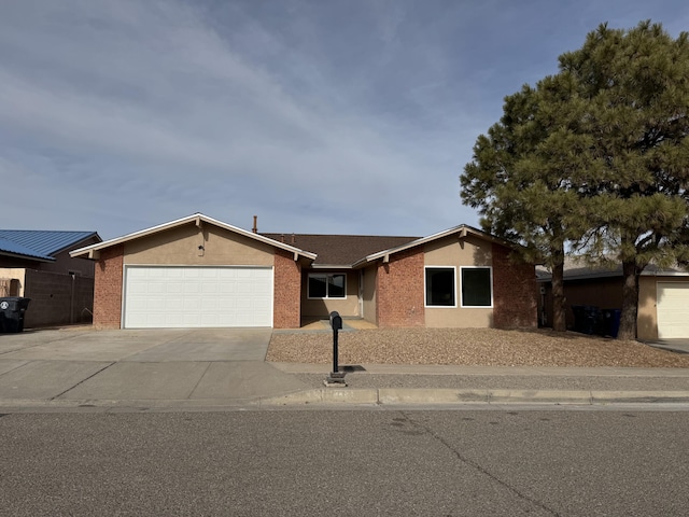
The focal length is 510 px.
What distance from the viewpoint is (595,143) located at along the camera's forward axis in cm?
1352

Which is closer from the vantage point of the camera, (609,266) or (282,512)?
(282,512)

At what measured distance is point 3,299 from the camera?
1584cm

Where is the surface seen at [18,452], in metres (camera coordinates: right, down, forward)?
(-3.31, 1.98, 5.22)

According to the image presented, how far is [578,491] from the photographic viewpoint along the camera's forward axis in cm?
437

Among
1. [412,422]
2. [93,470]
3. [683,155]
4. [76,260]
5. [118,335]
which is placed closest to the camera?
[93,470]

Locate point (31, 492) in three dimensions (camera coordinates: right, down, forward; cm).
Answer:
(-254, 190, 416)

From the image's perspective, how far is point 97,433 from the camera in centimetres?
602

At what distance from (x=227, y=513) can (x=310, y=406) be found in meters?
3.90

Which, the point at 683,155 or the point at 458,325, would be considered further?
the point at 458,325

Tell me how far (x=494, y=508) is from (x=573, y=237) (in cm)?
1063

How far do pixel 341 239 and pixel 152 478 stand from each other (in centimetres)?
2435

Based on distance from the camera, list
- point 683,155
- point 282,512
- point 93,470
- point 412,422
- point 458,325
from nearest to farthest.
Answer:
point 282,512
point 93,470
point 412,422
point 683,155
point 458,325

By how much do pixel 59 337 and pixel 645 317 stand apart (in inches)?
752

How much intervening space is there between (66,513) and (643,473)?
197 inches

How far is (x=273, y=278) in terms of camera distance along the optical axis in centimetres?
1838

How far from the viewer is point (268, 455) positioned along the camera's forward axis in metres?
5.28

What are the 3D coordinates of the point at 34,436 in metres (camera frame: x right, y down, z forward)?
(-3.53, 2.03, 5.85)

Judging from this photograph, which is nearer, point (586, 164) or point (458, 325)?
point (586, 164)

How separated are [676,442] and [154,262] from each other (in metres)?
16.0

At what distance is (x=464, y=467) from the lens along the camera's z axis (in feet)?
16.3

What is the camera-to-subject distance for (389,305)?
1862 centimetres

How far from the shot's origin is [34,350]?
11695 mm
